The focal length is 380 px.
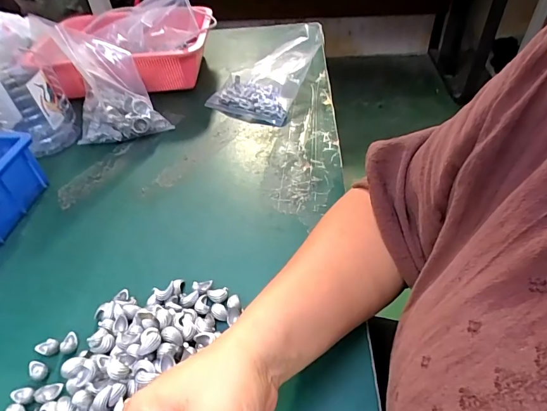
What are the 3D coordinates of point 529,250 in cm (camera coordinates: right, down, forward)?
(11.6, 2.0, 17.0)

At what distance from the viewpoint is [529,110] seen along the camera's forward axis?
0.621ft

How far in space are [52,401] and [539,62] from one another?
39.3 cm

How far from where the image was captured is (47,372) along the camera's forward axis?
31.2 centimetres

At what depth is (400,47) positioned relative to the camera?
2.38 m

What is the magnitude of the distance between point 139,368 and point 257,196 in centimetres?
23.2

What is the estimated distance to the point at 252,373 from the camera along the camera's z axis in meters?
0.21

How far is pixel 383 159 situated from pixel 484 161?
0.11 m

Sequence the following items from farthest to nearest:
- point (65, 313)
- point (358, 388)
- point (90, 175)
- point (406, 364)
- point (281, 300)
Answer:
point (90, 175) → point (65, 313) → point (358, 388) → point (281, 300) → point (406, 364)

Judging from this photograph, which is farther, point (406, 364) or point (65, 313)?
point (65, 313)

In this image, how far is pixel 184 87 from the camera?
0.63 m

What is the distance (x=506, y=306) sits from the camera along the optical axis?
17.3 cm

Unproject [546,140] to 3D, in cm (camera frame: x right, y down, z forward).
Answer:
(13.3, -3.2, 18.3)

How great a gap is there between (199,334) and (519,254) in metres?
0.24

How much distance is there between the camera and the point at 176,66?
587mm

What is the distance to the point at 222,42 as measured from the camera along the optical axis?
0.75 metres

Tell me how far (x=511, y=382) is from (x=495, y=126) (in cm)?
12.6

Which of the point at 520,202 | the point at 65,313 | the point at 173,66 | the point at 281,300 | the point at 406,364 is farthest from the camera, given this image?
the point at 173,66

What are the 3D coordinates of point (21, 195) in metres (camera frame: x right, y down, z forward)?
(-0.305, -0.013, 0.455)

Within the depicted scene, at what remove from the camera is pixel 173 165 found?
0.51 m

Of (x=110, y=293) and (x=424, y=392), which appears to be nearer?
(x=424, y=392)

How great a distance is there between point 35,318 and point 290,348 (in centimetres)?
26.1
